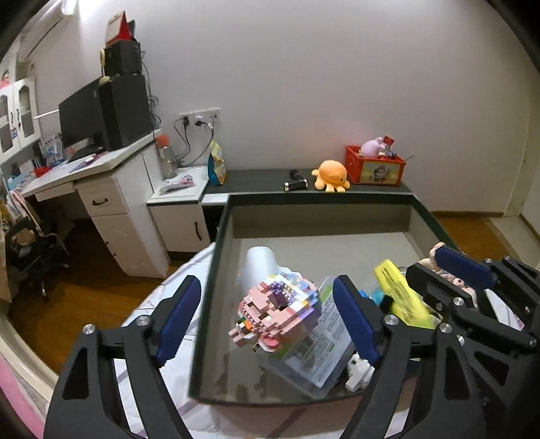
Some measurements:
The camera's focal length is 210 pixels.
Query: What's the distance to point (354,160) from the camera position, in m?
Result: Point (354,160) has a depth from the camera of 1.035 m.
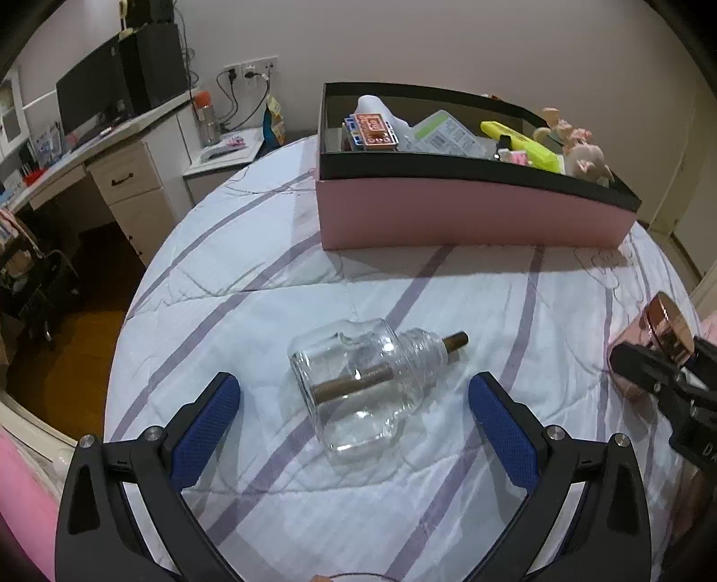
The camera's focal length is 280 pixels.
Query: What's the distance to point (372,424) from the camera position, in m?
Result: Point (372,424) has a depth from the camera of 0.097 m.
